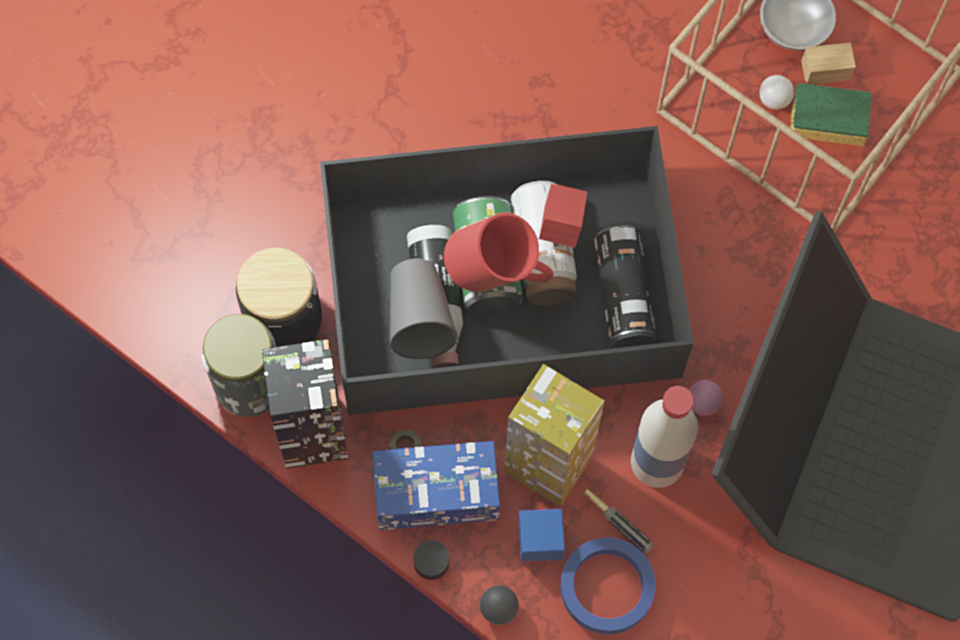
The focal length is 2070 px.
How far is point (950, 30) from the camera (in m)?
2.492
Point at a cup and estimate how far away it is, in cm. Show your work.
Pixel: (419, 311)
Edges: (424, 259), (424, 358)
Apparent size = 358 - 259 = 99 px
Physical size ~ 10.9 cm
Depth = focal length * physical size / apparent size = 2070 * 10.9 / 99 = 227.9 cm
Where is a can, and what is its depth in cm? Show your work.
Pixel: (625, 286)
Edges: (615, 225), (634, 345)
Apparent size = sqrt((634 - 615)**2 + (345 - 225)**2) = 121 px
Physical size ~ 13.9 cm
Depth = focal length * physical size / apparent size = 2070 * 13.9 / 121 = 237.8 cm
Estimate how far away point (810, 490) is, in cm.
228.6
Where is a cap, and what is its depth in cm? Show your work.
Pixel: (431, 560)
Edges: (431, 540), (431, 579)
Apparent size = 579 - 540 = 39 px
Physical size ~ 4.2 cm
Depth = focal length * physical size / apparent size = 2070 * 4.2 / 39 = 222.9 cm
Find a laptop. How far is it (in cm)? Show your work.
Pixel: (852, 435)
Edges: (825, 570), (924, 319)
Apparent size = sqrt((924 - 825)**2 + (570 - 319)**2) = 270 px
Physical size ~ 31.7 cm
Depth = focal length * physical size / apparent size = 2070 * 31.7 / 270 = 243.0 cm
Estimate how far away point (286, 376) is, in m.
2.125
